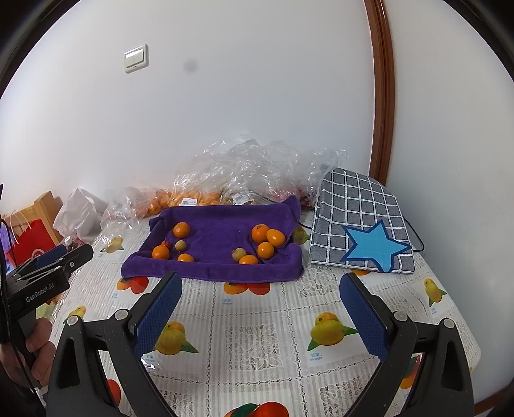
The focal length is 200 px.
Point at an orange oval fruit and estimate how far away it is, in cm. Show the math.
Pixel: (259, 230)
Endpoints: (257, 243), (261, 224)
Size in pixels = √((261 - 257)² + (243 - 224)²) = 19 px
Actual size ≈ 4.3 cm
Distance = focal length · actual size / size in pixels = 200 · 4.3 / 19 = 45.3 cm
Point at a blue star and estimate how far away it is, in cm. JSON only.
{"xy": [373, 245], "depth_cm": 37.0}
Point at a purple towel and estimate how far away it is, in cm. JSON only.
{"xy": [220, 229], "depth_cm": 48.2}
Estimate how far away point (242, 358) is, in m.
0.227
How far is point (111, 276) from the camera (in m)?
0.348
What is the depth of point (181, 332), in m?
0.259
